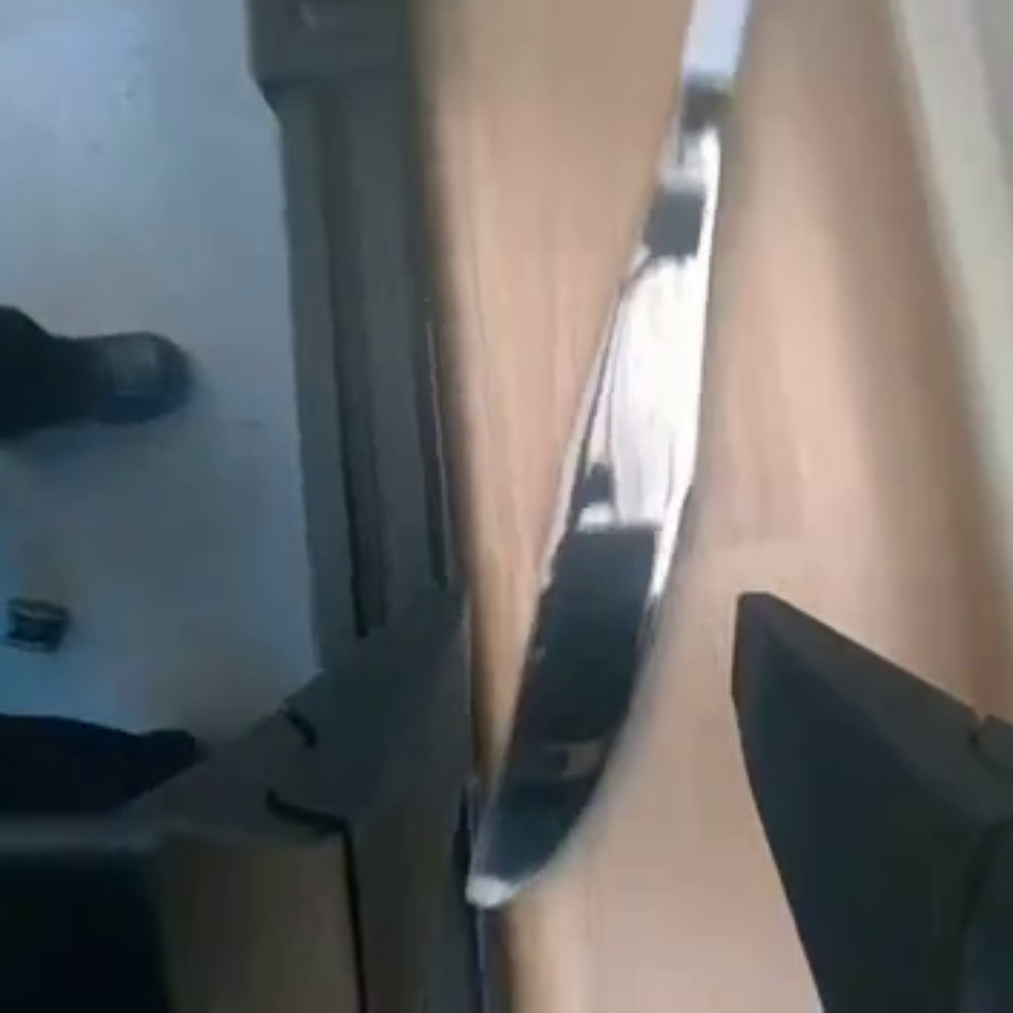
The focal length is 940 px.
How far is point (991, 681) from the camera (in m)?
0.140
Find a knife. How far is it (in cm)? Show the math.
Position in the image: (627, 472)
Edge pixels: (575, 434), (692, 461)
Size in the image = √((692 − 575)² + (461 − 434)²) = 120 px
True size ≈ 1.9 cm
Depth = focal length × true size ÷ size in the image = 940 × 1.9 ÷ 120 = 14.9 cm
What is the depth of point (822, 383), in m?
0.150
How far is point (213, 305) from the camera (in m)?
0.799
